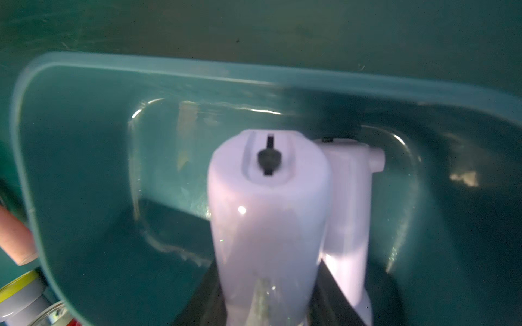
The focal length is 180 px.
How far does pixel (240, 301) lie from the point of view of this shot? Approx. 0.065 m.
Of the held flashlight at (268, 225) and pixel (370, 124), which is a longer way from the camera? Pixel (370, 124).
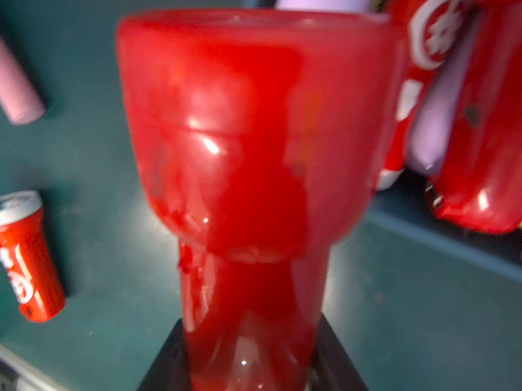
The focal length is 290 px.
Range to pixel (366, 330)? Approx. 0.244 m.
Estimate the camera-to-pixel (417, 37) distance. Approx. 0.131 m.
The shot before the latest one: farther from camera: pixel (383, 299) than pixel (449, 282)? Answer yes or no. Yes.
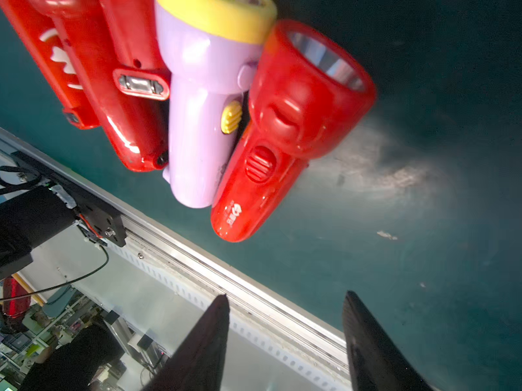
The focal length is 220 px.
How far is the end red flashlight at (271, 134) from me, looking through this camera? Approx. 0.083 m.
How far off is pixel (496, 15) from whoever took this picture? Approx. 0.070 m.
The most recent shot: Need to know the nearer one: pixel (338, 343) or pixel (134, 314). Pixel (338, 343).
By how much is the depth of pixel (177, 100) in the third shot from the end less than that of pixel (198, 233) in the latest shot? 0.088 m.
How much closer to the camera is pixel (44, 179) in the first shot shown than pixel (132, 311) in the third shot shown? 0.436 m.
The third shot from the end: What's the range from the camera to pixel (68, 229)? Approx. 0.126 m.
